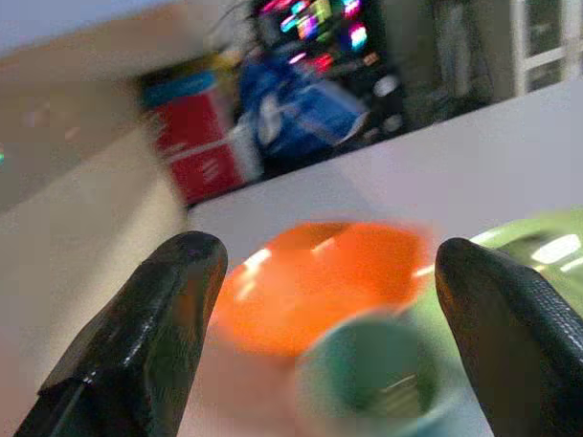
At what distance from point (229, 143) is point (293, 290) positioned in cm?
51.1

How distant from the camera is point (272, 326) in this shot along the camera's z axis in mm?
350

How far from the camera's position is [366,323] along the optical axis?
0.219 m

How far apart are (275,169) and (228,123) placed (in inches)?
5.68

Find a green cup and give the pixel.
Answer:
(375, 382)

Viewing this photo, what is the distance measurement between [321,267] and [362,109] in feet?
2.091

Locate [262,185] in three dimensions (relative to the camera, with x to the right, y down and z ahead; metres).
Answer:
(-0.056, -0.067, 0.782)

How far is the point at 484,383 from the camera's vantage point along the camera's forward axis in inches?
3.05

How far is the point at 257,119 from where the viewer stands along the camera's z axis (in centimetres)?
85.5

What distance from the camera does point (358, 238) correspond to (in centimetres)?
38.0

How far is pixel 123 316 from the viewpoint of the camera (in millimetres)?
64

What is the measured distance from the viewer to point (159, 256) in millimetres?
79

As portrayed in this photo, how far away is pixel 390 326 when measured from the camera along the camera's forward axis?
213 millimetres

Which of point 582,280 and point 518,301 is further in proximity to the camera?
point 582,280

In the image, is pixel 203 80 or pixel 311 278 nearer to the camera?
pixel 311 278

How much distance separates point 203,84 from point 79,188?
17.92 inches

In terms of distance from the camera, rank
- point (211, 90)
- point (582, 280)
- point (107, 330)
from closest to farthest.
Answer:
point (107, 330)
point (582, 280)
point (211, 90)

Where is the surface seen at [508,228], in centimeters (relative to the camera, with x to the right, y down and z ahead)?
(21.1, 0.9, 37.3)
